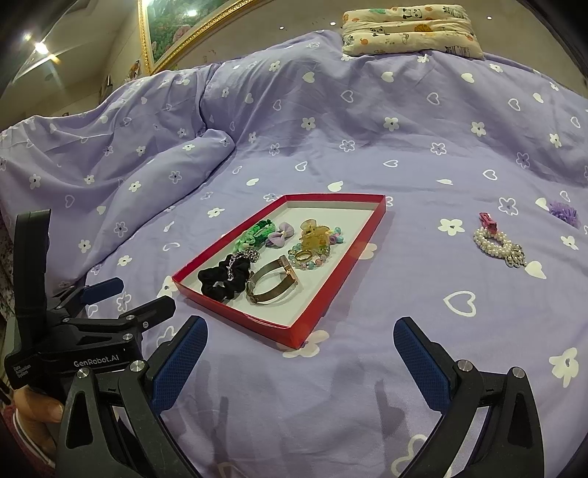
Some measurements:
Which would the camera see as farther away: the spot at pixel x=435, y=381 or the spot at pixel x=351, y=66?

The spot at pixel x=351, y=66.

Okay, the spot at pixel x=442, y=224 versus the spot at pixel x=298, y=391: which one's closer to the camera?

The spot at pixel x=298, y=391.

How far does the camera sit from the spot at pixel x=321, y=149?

About 22.6 inches.

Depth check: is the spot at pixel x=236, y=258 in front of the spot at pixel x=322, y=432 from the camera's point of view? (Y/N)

N.

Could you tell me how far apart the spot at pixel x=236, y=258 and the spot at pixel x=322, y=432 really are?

About 9.5 inches.

